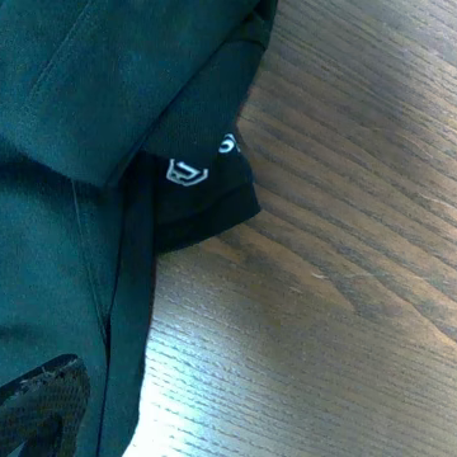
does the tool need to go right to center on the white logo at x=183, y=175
No.
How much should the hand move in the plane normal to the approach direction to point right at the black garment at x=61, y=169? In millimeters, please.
Left: 81 mm and up: 26 mm.
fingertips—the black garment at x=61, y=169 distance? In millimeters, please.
~112 mm.
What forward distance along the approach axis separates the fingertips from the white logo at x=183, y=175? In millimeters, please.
~98 mm.
